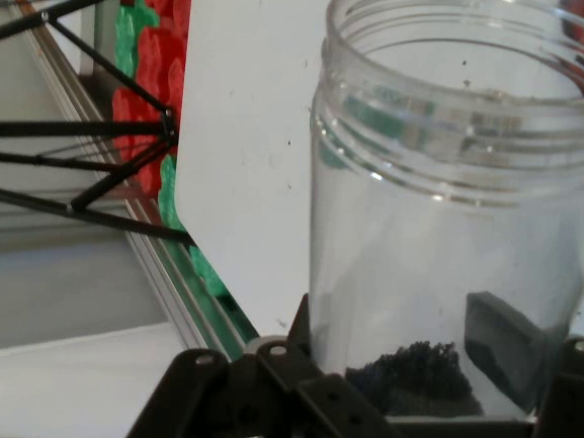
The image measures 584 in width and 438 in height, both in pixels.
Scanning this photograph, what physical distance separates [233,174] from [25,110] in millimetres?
1320

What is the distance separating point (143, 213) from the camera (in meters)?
1.075

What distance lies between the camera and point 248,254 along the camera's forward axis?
606 millimetres

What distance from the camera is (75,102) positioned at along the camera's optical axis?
1.581 metres

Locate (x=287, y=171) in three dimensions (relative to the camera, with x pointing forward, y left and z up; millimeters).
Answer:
(523, 3, 41)

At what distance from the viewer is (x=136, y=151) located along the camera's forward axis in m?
1.100

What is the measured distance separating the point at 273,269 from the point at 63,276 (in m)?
0.544

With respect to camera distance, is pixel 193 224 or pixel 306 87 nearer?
pixel 306 87

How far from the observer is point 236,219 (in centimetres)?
62.6

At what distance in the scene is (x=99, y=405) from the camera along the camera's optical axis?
2.517 ft

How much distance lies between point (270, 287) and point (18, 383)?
1.336 feet

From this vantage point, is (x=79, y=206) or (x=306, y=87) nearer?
(x=306, y=87)

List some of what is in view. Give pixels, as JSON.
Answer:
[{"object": "clear plastic jar", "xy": [454, 204]}]

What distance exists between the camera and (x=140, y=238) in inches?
40.46

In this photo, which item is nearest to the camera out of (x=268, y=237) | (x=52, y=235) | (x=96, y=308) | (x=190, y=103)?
(x=268, y=237)

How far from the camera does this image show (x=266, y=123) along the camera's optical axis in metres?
0.550

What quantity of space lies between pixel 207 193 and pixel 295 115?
215 mm

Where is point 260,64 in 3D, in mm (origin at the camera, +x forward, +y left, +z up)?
(551, 28, 140)
